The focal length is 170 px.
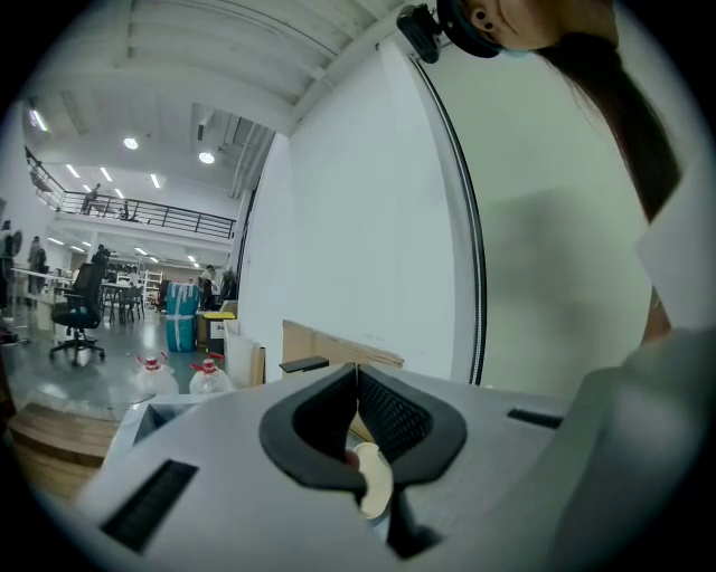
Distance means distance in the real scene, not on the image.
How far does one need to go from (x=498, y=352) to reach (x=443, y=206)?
1.263 feet

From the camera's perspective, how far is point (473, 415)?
0.047 meters

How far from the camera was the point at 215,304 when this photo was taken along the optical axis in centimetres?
336.3

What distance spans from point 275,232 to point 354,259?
0.836 meters

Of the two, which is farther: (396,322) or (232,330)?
(232,330)

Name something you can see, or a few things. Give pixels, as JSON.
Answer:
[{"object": "dish", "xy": [370, 492]}]

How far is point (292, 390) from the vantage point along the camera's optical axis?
0.072m

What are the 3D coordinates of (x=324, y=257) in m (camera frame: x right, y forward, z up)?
(-0.104, 0.553, 0.086)

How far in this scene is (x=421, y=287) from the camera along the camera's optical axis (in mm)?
282

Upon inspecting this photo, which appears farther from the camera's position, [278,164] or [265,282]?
[278,164]

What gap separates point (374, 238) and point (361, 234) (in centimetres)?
5.0

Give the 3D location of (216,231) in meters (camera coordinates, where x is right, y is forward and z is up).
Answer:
(-5.114, 4.998, 1.884)

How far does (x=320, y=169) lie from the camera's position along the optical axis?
0.698 meters

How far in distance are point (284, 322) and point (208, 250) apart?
21.696ft

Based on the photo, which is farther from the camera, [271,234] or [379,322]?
[271,234]

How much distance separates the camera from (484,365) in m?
0.353

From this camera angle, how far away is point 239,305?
1.819 meters

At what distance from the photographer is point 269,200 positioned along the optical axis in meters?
1.385
